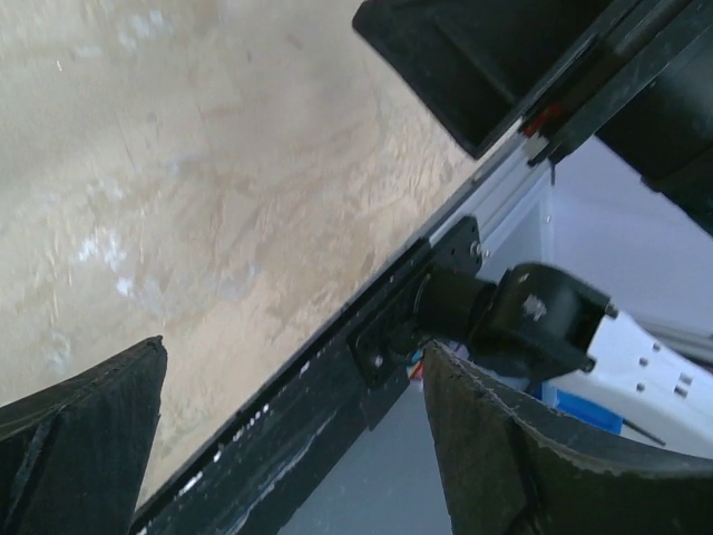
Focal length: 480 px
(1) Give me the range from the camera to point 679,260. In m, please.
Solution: 0.603 meters, roughly.
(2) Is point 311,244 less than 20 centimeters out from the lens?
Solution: No.
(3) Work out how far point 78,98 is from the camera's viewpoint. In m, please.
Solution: Point 78,98 sits about 0.205 meters away.
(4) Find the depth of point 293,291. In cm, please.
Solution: It's 33.5 centimeters away.
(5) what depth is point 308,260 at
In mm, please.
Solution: 338 millimeters from the camera.
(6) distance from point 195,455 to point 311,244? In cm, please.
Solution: Roughly 16.1 centimeters in a straight line.
